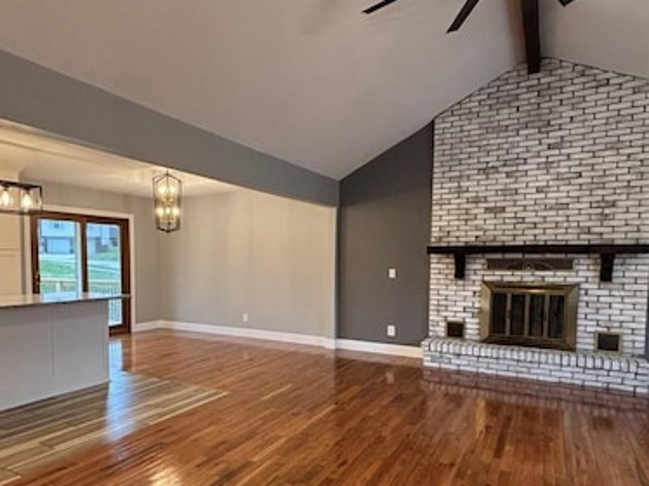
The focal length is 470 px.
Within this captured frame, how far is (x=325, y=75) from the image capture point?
4.26 m

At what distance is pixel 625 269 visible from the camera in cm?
552

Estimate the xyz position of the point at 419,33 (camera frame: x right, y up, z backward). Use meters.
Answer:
(0.75, 1.74, -4.33)

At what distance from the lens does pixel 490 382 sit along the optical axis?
534cm

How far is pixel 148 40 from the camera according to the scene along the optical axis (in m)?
2.97

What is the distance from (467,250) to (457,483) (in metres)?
3.54

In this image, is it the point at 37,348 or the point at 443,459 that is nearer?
the point at 443,459

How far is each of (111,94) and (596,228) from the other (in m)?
5.16

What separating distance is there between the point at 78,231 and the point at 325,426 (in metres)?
5.68

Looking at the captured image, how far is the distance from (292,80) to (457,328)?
3.75 m

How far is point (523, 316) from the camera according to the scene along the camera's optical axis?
19.2 feet

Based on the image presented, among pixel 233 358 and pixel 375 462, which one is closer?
pixel 375 462

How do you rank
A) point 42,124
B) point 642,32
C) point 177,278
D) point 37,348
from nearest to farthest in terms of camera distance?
point 42,124, point 37,348, point 642,32, point 177,278

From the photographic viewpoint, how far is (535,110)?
602cm

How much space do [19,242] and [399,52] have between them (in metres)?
5.06

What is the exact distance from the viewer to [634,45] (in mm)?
4925

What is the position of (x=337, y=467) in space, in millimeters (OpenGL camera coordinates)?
(70, -1472, -2961)

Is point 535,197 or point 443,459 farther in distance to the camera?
point 535,197

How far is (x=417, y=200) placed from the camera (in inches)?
259

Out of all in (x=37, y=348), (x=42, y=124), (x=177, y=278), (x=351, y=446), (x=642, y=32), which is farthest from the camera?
(x=177, y=278)

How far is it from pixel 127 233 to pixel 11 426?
5.12 m

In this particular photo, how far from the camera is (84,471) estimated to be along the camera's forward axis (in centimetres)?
266

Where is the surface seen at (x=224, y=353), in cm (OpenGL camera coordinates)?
(-145, -158, -641)
